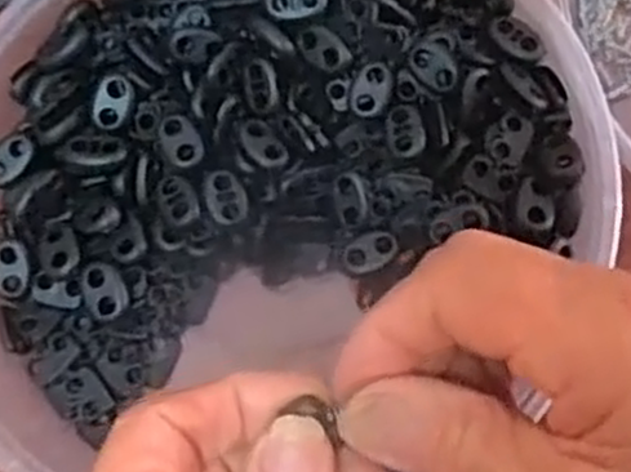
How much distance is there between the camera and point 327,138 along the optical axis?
1.095 ft

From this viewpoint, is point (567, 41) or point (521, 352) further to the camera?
point (567, 41)

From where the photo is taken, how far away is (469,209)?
31.1 centimetres

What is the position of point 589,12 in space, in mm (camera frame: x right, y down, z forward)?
(105, -86, 357)

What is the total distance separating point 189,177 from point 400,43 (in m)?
0.09

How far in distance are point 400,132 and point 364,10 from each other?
0.05m

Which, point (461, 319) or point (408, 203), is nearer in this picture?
point (461, 319)

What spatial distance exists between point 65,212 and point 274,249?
73 millimetres

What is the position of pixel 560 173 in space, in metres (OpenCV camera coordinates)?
(0.080, -0.020, 0.308)

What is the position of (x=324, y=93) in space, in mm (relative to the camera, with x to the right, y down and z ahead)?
(3, -50, 333)

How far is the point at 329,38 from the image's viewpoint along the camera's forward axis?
0.33m

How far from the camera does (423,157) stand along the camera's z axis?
12.77 inches

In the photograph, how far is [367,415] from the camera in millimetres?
224

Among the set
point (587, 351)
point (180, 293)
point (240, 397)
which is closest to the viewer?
point (587, 351)

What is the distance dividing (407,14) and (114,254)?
0.13 m

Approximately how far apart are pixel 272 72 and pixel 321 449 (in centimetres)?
14.6

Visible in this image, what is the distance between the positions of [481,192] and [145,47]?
128 mm

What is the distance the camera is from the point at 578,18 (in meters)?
0.35

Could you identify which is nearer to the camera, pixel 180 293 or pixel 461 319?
pixel 461 319

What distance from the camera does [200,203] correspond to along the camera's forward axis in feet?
1.09

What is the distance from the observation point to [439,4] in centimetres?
33.6

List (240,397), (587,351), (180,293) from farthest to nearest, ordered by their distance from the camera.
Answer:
(180,293)
(240,397)
(587,351)

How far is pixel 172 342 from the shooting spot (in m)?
0.34
